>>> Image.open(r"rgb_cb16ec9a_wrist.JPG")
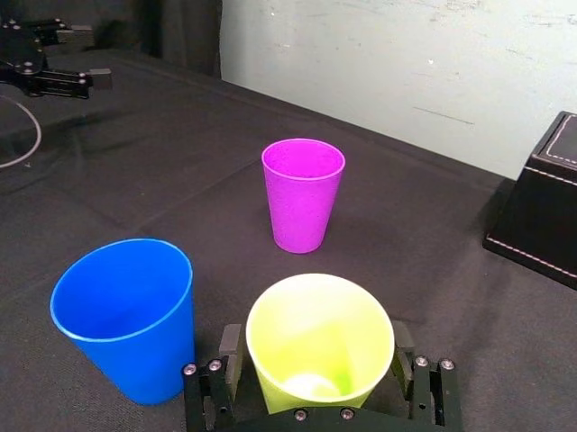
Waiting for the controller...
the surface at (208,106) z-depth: 21.8 inches
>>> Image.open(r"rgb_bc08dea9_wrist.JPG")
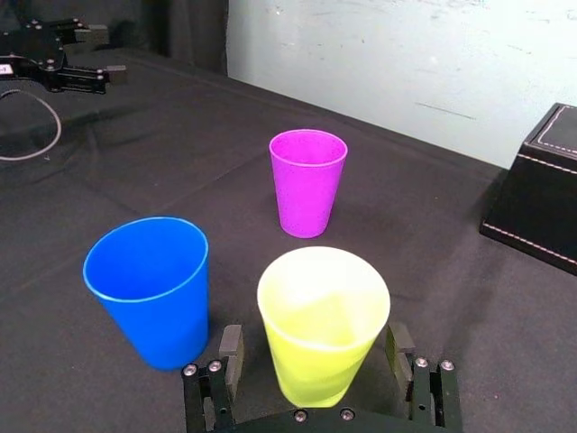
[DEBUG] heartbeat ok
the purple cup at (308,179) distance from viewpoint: 10.8 inches
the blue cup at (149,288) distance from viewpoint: 9.3 inches
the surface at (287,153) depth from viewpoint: 12.6 inches
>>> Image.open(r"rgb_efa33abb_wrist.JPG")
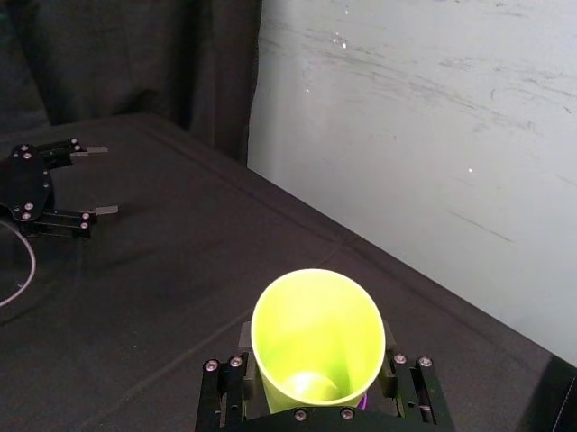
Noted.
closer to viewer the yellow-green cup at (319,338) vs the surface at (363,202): the yellow-green cup at (319,338)
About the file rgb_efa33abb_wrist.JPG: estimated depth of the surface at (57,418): 10.5 inches
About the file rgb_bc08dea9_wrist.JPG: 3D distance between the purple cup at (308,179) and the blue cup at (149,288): 5.5 inches
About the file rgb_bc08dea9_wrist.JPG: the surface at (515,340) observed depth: 9.8 inches
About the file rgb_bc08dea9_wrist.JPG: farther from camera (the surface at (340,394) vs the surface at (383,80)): the surface at (383,80)
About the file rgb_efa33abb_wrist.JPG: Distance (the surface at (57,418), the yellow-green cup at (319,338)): 8.9 inches
